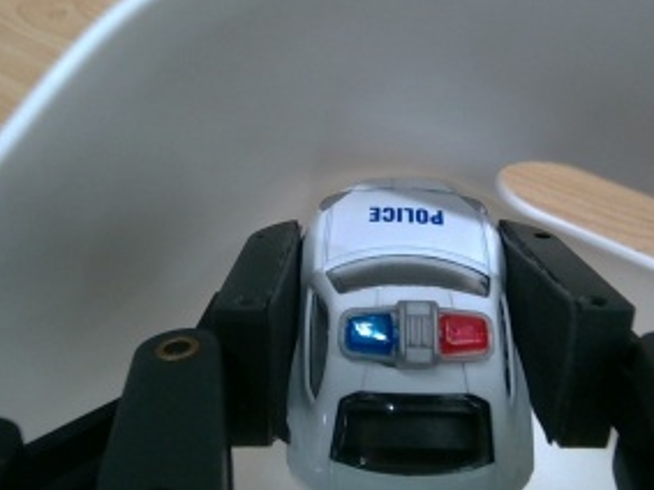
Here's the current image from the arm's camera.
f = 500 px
The spot at (585, 382) appears at a camera distance of 7cm.
The 3D distance between the spot at (142, 398) and the spot at (585, 382) comes to 6cm.
The image puts the spot at (65, 474) at a depth of 7cm.
The depth of the spot at (142, 398) is 6cm.
